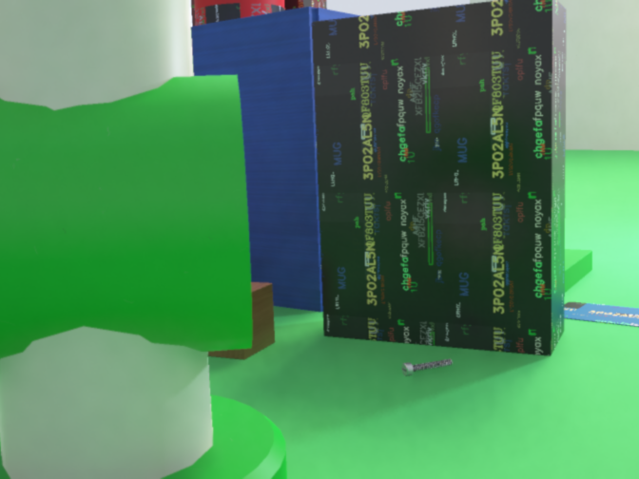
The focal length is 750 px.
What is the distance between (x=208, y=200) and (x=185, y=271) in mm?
22

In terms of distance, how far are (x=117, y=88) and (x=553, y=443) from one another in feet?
0.795

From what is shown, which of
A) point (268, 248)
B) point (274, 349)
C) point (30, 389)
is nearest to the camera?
point (30, 389)

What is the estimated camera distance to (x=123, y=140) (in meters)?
0.214

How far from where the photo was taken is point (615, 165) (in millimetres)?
2527

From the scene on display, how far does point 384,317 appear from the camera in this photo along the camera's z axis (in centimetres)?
50.7

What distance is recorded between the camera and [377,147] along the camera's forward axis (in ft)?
1.614

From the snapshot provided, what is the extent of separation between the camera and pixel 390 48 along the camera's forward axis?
479mm

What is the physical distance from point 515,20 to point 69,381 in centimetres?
33.8

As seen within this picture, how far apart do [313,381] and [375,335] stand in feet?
0.297

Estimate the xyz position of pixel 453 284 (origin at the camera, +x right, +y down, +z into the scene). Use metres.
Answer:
(0.086, 0.029, 0.483)

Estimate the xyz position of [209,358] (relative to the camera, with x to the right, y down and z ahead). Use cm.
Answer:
(-7.1, 7.8, 48.6)

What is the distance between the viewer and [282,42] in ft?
1.931

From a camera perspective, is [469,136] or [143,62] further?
[469,136]

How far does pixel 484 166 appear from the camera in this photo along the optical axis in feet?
1.523

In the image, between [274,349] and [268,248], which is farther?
[268,248]

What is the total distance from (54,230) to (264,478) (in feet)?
0.338

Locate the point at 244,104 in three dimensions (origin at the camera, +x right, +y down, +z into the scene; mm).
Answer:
(-62, -112, 620)

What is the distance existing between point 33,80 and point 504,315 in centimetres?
33.6

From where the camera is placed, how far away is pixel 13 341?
222 mm

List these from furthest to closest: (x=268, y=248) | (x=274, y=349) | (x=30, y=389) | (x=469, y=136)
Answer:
(x=268, y=248) > (x=274, y=349) > (x=469, y=136) > (x=30, y=389)

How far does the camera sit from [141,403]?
0.756ft
